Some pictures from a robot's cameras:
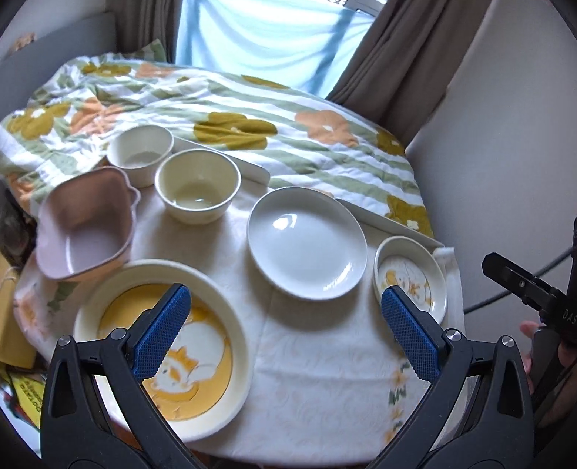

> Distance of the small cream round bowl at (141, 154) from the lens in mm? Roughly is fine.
The depth is 316 mm.
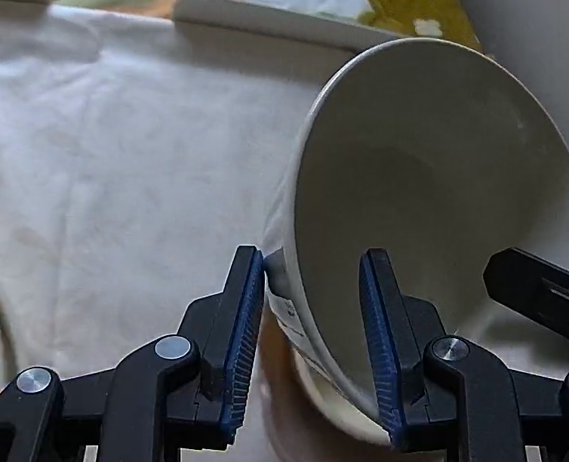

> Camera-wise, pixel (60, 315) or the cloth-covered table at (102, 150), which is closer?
Pixel (60, 315), I think.
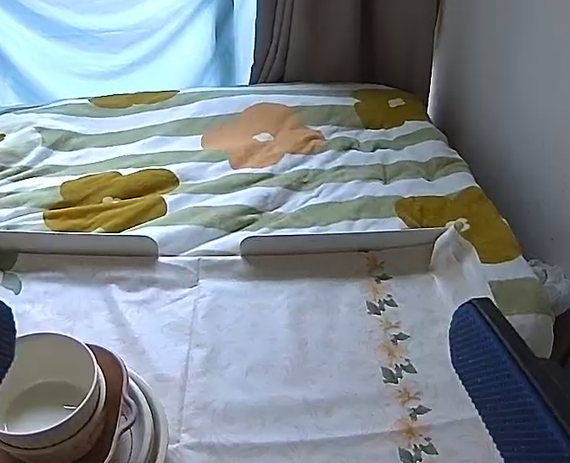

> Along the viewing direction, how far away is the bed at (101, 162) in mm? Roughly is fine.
Roughly 1198 mm from the viewpoint.
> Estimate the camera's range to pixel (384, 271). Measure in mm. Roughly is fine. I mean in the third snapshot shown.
Roughly 635 mm from the viewpoint.
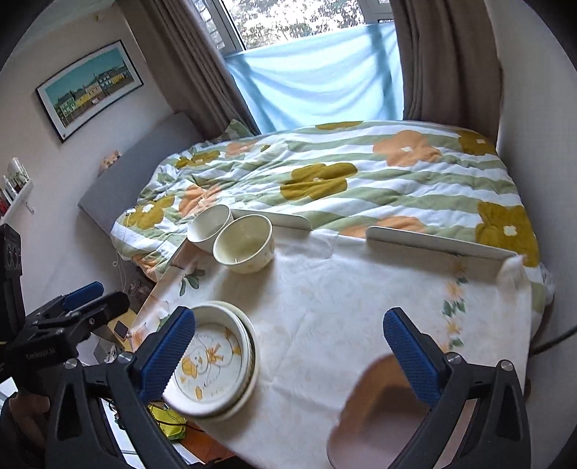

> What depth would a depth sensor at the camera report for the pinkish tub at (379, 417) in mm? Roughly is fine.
The depth is 179 mm.
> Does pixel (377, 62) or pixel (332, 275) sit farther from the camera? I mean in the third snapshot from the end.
It's pixel (332, 275).
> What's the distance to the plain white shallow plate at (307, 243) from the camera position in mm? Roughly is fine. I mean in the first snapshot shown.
The camera is 347 mm from the plain white shallow plate at (307, 243).
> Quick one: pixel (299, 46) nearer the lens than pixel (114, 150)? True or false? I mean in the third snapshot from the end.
false
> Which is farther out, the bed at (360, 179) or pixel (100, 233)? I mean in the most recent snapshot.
pixel (100, 233)
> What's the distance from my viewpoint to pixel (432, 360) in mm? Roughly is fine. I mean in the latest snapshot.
Estimated at 64 mm.
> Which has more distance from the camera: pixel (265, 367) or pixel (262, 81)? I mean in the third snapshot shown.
That would be pixel (262, 81).
